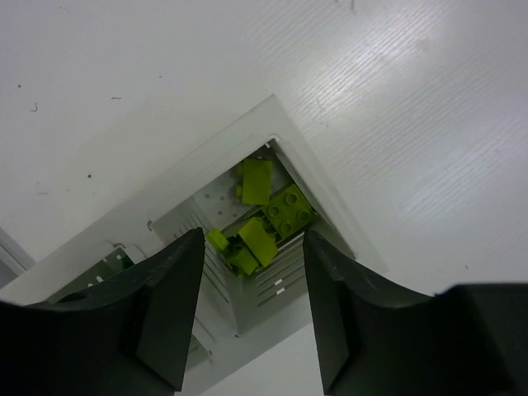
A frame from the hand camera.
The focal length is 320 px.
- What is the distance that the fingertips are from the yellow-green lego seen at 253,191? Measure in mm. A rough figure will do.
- 87mm.
